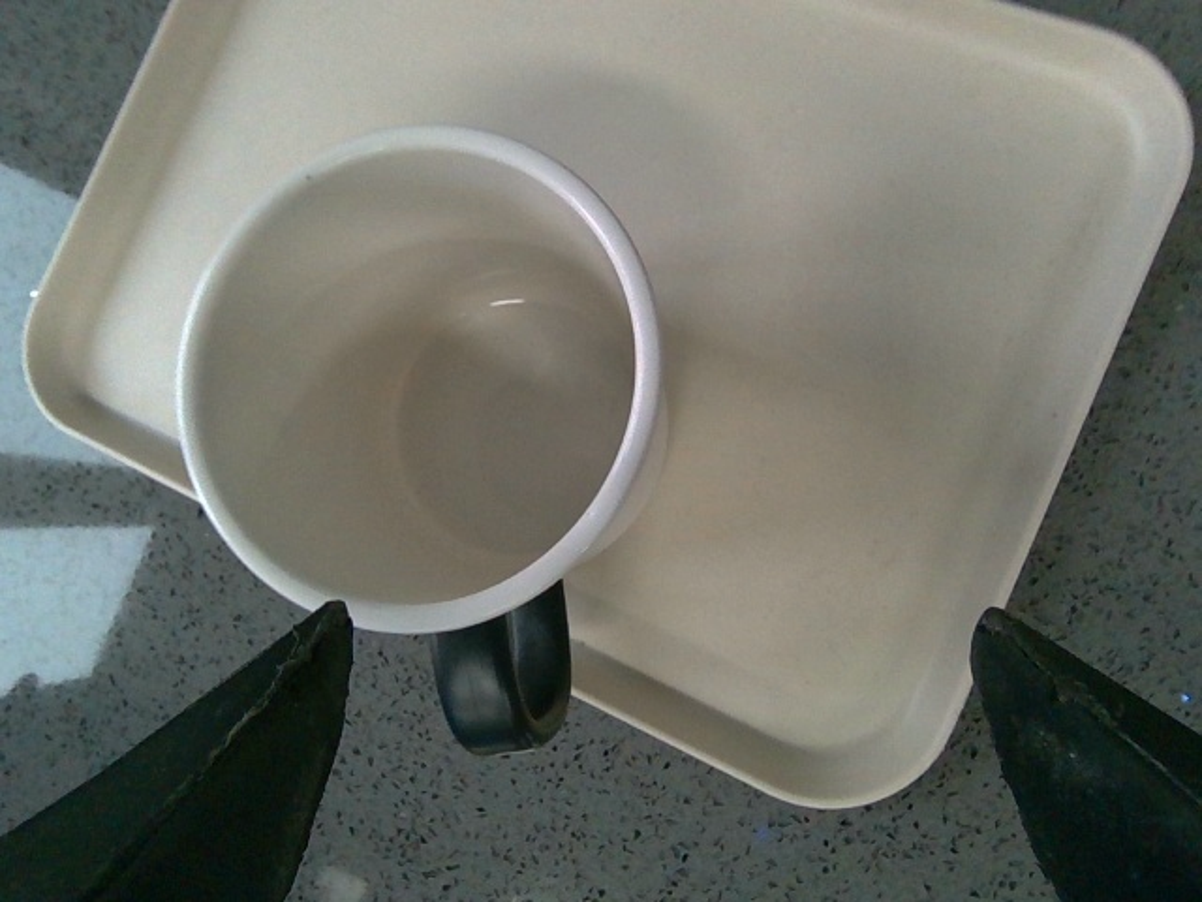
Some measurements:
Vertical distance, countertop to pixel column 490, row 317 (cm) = 0.0
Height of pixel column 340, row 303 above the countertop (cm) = 5.6
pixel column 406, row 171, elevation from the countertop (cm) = 8.4
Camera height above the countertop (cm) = 21.4
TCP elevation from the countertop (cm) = 11.2
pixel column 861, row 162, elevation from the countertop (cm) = 0.0
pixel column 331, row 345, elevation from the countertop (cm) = 5.2
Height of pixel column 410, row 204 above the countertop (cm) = 7.3
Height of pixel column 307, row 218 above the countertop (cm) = 8.2
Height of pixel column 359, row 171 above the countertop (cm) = 8.6
